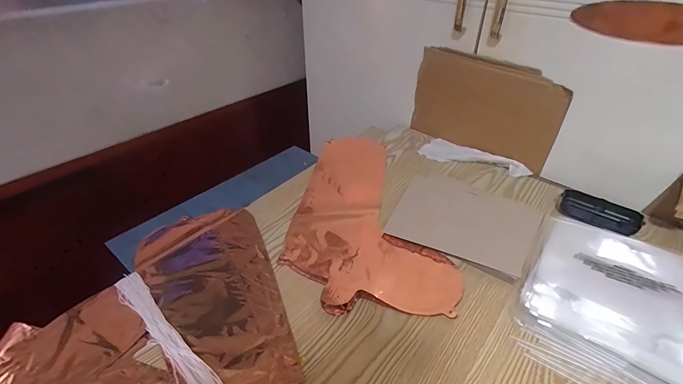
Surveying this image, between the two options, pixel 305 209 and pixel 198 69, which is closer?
pixel 305 209

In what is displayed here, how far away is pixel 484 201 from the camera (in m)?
0.618

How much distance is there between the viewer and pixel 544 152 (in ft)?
2.177

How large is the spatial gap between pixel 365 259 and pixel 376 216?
101mm

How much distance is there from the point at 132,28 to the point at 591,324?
935mm

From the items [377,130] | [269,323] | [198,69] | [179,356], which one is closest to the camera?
[179,356]

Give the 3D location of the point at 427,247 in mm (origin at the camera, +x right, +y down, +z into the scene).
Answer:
(129, 83, 541)

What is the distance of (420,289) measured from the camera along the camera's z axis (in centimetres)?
47.0

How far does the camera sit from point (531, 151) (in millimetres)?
692

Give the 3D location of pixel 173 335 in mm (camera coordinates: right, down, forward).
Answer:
(-189, 162, 408)

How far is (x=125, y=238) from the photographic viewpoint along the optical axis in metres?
0.567

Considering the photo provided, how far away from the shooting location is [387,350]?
0.404m

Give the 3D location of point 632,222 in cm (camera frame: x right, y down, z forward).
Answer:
(44.1, 4.6, 54.8)

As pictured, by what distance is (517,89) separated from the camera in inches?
25.92

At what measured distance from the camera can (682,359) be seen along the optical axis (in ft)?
1.262

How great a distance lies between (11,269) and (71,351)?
46.7 cm

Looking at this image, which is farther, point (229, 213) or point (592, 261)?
point (229, 213)

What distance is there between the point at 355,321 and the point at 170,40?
2.735 feet

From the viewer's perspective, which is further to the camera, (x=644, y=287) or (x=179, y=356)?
(x=644, y=287)

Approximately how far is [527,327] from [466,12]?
1.741 feet

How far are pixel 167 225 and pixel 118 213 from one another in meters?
0.269

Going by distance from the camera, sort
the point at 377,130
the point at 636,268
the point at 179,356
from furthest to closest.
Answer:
the point at 377,130, the point at 636,268, the point at 179,356

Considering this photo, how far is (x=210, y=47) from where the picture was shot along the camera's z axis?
1052 millimetres
